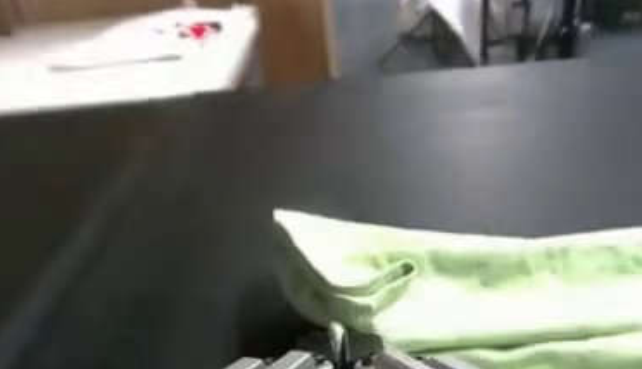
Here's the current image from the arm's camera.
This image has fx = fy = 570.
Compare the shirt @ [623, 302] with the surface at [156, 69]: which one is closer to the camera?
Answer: The shirt @ [623, 302] is closest.
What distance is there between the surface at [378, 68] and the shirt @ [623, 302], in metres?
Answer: 3.228 m
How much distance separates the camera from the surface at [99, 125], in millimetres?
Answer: It's 559 mm away.
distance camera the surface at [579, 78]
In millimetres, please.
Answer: About 537 mm.
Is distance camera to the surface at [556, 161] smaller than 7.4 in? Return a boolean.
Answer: False
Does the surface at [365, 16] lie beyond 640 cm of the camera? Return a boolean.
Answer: False
